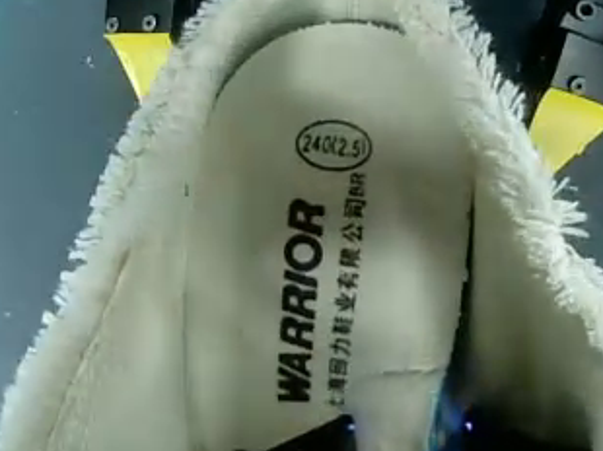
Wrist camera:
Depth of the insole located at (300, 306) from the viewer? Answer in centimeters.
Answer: The depth is 10.2 cm.
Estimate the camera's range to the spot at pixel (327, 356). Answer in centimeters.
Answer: That's 10.0 cm.
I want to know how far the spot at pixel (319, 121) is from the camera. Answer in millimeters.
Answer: 100 mm or so.
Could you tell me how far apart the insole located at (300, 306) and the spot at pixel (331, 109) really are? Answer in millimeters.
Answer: Around 49 mm, point to point.
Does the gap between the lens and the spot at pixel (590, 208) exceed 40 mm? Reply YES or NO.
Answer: YES
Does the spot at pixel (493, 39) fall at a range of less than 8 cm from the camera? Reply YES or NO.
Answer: NO
